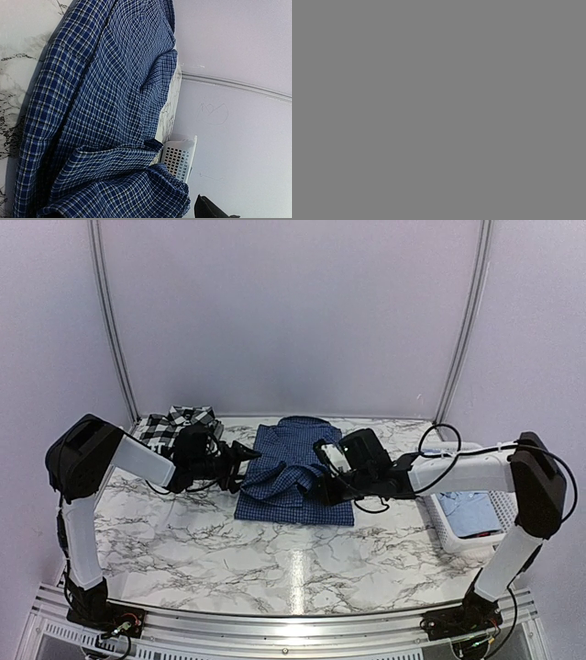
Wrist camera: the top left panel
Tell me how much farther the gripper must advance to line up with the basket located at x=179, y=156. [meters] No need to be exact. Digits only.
0.36

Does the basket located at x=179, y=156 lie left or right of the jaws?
right

